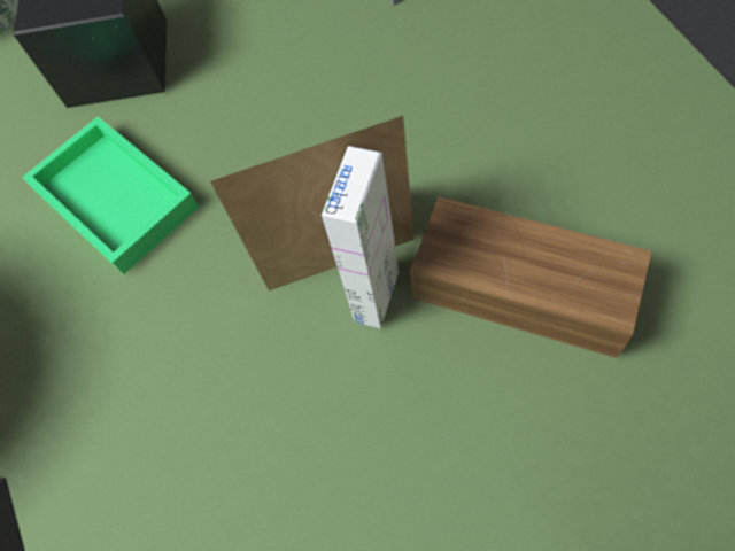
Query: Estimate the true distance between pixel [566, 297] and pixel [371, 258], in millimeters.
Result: 80
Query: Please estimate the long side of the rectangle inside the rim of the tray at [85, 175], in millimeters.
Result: 68
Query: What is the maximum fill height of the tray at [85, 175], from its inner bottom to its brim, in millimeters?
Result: 9
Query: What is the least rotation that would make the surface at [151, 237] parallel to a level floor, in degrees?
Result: 89
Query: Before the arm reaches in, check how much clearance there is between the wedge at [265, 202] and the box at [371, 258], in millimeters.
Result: 6
